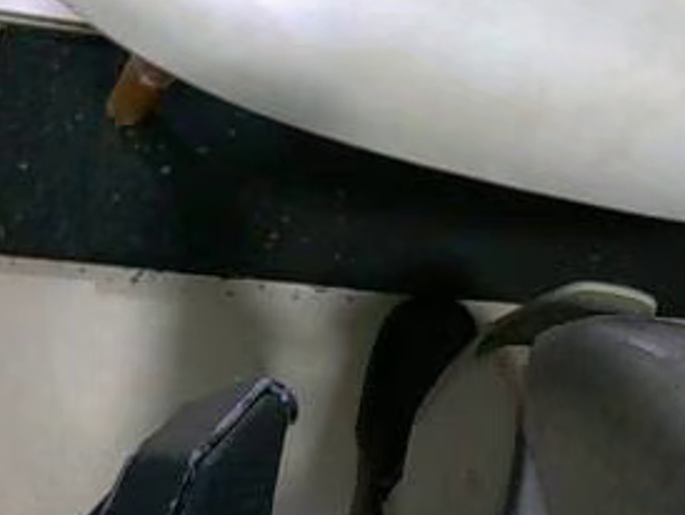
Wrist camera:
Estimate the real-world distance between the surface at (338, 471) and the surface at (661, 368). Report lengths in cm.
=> 45.7 centimetres
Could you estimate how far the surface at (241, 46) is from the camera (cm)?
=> 21.7 centimetres
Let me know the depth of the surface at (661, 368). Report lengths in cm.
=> 21.8 centimetres
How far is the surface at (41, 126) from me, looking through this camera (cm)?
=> 64.0 centimetres
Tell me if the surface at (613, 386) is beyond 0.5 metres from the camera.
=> no
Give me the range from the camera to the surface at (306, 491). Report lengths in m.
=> 0.654 metres
